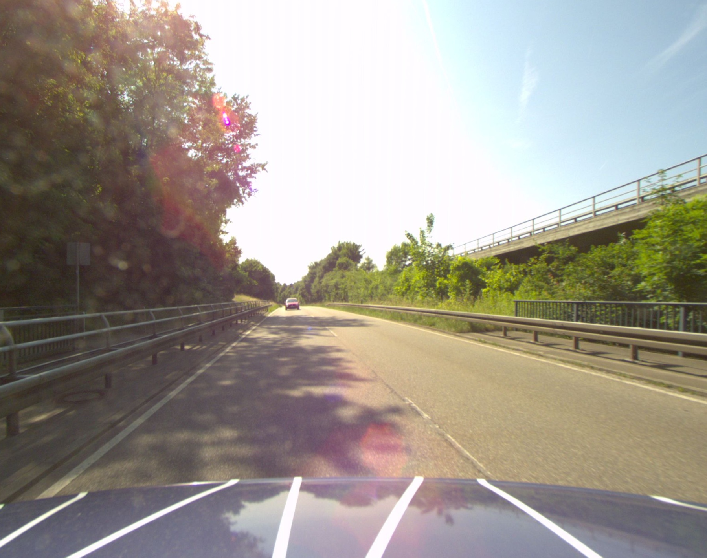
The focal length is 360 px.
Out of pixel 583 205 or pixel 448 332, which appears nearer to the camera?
pixel 448 332

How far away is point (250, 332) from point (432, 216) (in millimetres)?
16993

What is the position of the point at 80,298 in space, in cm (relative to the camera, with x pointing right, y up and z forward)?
(-1164, -79, 1355)

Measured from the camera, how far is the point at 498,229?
2886 centimetres

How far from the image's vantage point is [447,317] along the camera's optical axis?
14220 mm

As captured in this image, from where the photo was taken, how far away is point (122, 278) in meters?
16.5

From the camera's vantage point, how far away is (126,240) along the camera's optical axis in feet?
50.3

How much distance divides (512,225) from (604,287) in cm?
1751

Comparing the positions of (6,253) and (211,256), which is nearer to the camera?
(6,253)

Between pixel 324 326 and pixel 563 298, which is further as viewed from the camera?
pixel 324 326

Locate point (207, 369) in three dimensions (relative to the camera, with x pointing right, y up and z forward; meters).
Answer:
(-3.42, -2.10, 7.76)

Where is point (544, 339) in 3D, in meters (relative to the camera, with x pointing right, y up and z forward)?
(5.11, -1.70, 10.76)

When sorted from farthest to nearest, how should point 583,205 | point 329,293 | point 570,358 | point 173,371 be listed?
point 329,293
point 583,205
point 570,358
point 173,371

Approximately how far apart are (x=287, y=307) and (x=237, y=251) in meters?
12.8

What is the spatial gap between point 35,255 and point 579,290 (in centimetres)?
1697

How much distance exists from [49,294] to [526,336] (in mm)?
17830

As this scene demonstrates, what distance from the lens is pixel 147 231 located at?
683 inches

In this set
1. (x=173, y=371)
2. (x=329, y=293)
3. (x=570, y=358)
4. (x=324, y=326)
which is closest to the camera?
(x=173, y=371)

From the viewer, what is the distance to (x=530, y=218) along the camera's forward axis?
2534cm

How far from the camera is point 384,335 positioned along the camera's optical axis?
13.4 meters

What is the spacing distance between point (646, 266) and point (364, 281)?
104 feet

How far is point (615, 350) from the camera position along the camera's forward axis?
8769 mm

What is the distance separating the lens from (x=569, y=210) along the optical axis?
21.9 meters
